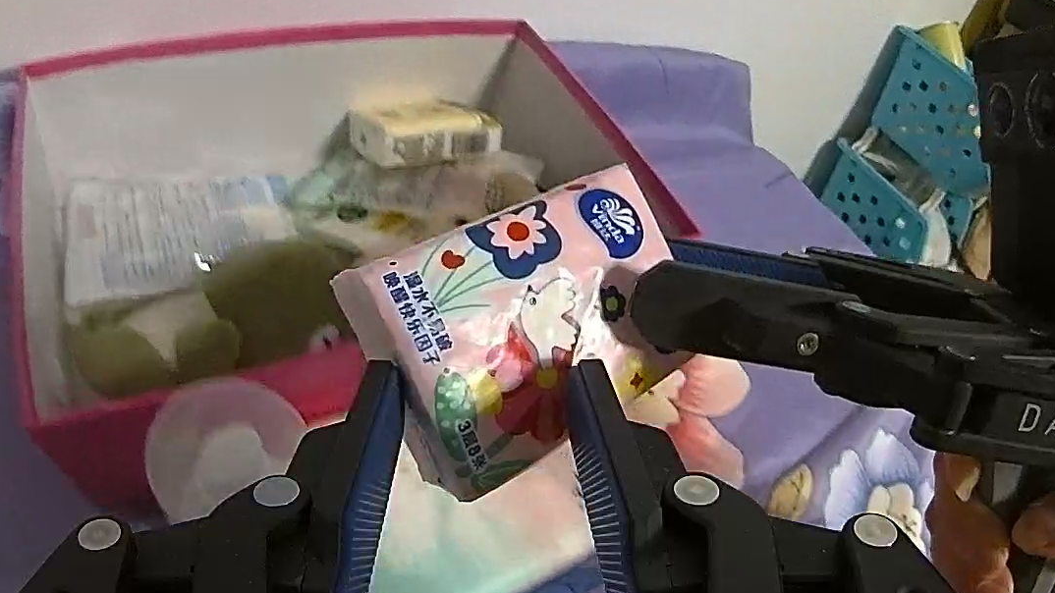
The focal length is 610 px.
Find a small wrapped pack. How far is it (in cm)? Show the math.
Position in the image: (422, 134)
Endpoints: (348, 141), (500, 125)
Span in the image = sqrt((500 - 348)^2 + (141 - 125)^2) = 153 px
Real span ≈ 8.6 cm
Depth = focal length * real span / span in the image = 610 * 8.6 / 153 = 34.3 cm
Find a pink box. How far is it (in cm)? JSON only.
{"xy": [39, 279], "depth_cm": 18.3}
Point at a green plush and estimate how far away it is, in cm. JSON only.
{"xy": [250, 308], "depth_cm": 22.0}
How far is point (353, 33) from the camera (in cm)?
30.1
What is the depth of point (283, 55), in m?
0.288
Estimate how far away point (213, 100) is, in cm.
28.3
